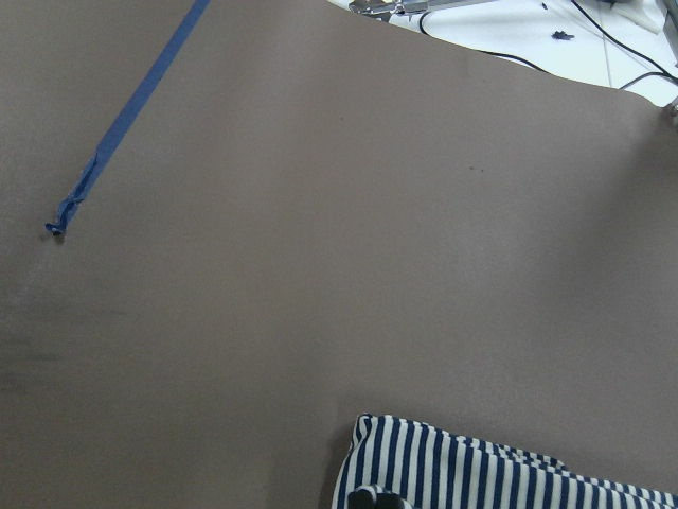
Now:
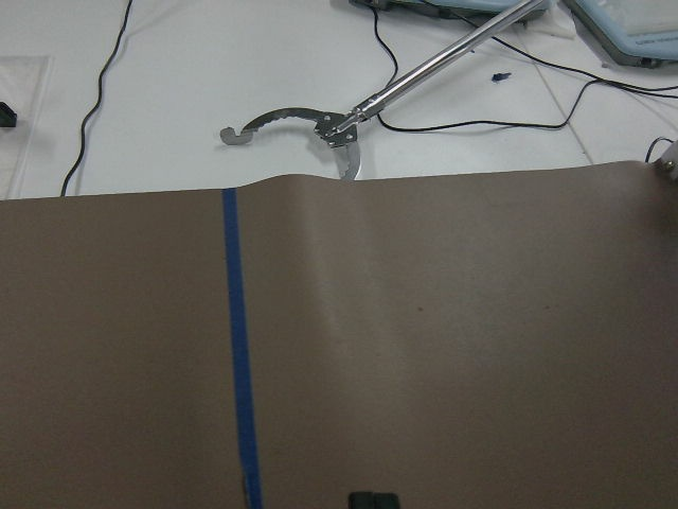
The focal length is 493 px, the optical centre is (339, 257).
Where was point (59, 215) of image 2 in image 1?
out of view
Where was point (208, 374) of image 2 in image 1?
[112, 85]
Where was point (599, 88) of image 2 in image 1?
[661, 81]
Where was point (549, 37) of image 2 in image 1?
[631, 24]
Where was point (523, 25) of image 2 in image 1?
[610, 6]
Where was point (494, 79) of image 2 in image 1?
[554, 35]
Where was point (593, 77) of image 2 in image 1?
[661, 70]
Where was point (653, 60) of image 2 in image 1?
out of view
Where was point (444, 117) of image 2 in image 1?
[485, 46]
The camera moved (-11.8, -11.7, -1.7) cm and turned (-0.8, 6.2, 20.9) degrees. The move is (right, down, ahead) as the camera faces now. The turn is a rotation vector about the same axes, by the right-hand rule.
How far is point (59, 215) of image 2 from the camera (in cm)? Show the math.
Same point in image 1: out of view, so can't triangulate
Depth ≈ 34.6 cm
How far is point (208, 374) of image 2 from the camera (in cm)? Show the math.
Same point in image 1: (112, 85)
Lens distortion: small
With the camera's turn undone = (112, 85) rotated by (0.8, -6.2, -20.9) degrees = (-9, 175)
Parallax in x = -9 − 208 = -217 px
Pixels from centre = -9 − 339 = -348 px
Depth = (focal length × move right − pixels from centre × move ahead) / parallax = (493 × (-11.8) − (-348) × (-1.7)) / (-217) = (-5817.4 − 591.6) / (-217) = -6409 / (-217) = 29.5 cm
